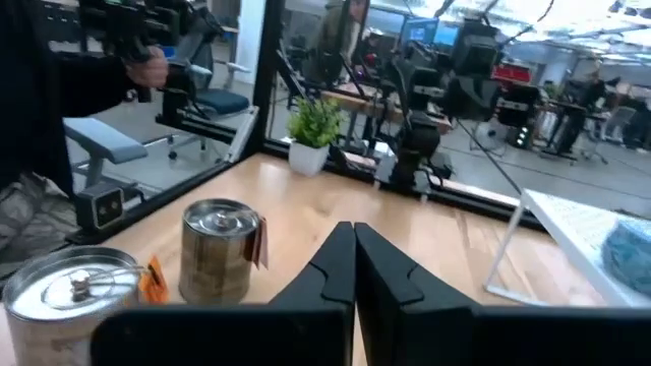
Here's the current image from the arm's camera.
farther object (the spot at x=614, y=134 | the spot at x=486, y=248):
The spot at x=614, y=134
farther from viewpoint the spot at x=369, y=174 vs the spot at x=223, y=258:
The spot at x=369, y=174
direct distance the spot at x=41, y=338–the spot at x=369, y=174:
62.3 cm
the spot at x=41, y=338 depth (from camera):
19.1 cm
